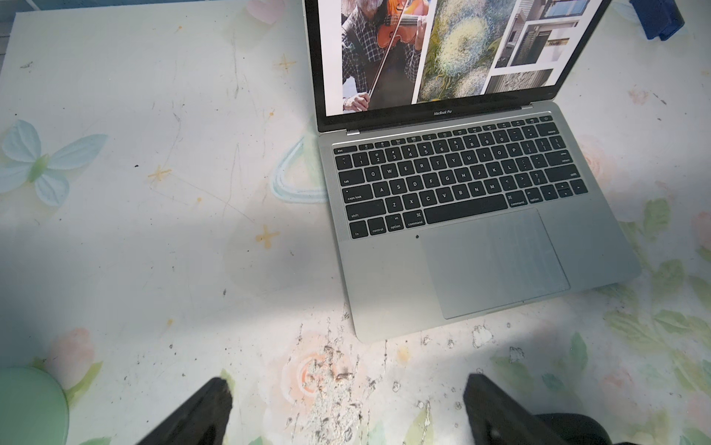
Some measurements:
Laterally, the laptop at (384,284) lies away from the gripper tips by 4 centimetres right.
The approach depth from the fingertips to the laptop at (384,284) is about 14 centimetres.
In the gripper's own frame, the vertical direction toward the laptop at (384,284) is down.
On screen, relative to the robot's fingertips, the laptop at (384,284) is higher.
